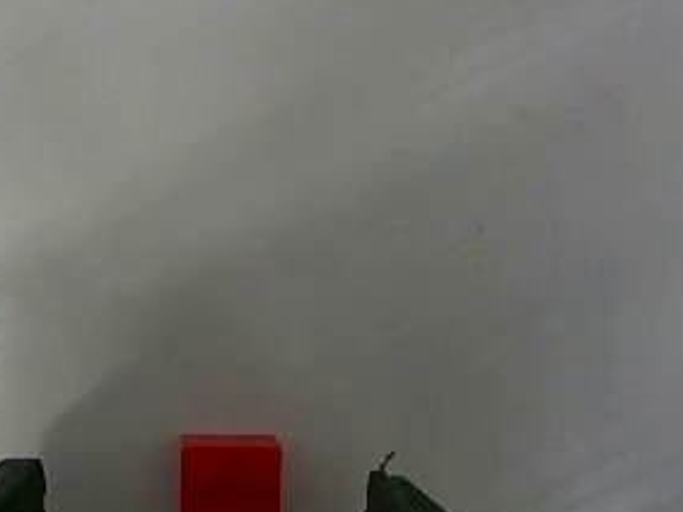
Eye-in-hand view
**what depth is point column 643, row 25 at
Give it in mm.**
162 millimetres

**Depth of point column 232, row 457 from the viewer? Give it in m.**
0.146 metres

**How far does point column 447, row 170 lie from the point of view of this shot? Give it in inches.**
6.2 inches

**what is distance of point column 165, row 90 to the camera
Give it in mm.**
150 millimetres

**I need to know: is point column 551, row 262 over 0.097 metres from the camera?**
Yes

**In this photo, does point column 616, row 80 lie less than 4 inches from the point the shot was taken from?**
No

